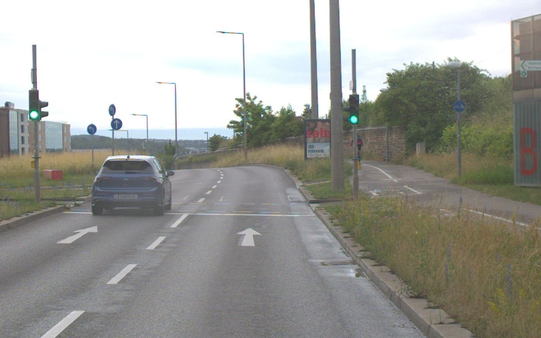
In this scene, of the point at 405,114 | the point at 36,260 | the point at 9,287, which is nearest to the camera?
the point at 9,287

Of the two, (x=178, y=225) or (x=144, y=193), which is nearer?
(x=178, y=225)

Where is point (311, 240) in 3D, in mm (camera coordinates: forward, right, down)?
(24040, 745, 1279)

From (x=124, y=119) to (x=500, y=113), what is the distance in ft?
61.6

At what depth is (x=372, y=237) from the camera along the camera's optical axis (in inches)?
880

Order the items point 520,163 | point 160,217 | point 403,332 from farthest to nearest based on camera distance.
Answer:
point 520,163 > point 160,217 > point 403,332

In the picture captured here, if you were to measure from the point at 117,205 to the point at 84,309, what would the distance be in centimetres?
1842

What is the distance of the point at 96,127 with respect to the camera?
76817 mm

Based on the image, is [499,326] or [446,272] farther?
[446,272]

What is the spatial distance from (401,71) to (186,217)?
1656 inches

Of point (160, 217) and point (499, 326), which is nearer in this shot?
point (499, 326)

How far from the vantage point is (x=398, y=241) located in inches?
760

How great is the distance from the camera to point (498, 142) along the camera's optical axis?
5673 centimetres

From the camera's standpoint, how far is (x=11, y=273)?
678 inches

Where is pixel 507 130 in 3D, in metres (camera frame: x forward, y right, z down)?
(58.63, 10.29, -1.67)

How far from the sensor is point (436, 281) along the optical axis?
14.0 meters

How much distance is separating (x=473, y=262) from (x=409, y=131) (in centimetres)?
6022

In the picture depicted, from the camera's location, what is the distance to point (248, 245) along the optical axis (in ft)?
74.8

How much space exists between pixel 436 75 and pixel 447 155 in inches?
560

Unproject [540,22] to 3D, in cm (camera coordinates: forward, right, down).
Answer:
(4220, 840, -453)

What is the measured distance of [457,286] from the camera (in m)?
13.5

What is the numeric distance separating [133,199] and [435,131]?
3915 cm

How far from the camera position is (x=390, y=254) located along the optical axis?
1861 centimetres
